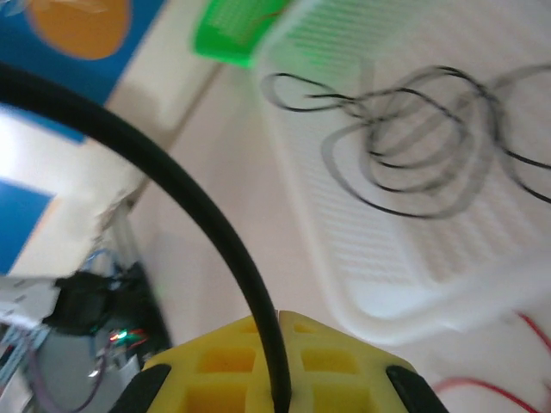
Q1. Looking at this photo, what's the depth of the spot at pixel (498, 224), in cm? A rough figure will do. Tell me briefly.
A1. Roughly 26 centimetres from the viewpoint.

Q2. Looking at this photo, what's the depth of the spot at pixel (94, 79), in cm? A rough figure will do. Tell me briefly.
A2. Roughly 63 centimetres from the viewpoint.

Q3. Looking at this photo, what's the depth of the spot at pixel (223, 346), in cm? A rough figure will do. Tell me briefly.
A3. Roughly 7 centimetres from the viewpoint.

Q4. Looking at this photo, what's the depth of the spot at pixel (342, 101), in cm? A rough figure will do. Tell me briefly.
A4. Roughly 41 centimetres from the viewpoint.

Q5. Looking at this photo, what's the depth of the spot at pixel (71, 342), in cm? A rough figure will do. Tell me briefly.
A5. Roughly 69 centimetres from the viewpoint.

Q6. Looking at this photo, what's the depth of the spot at pixel (424, 366), in cm? A rough figure will do. Tell me briefly.
A6. Roughly 26 centimetres from the viewpoint.

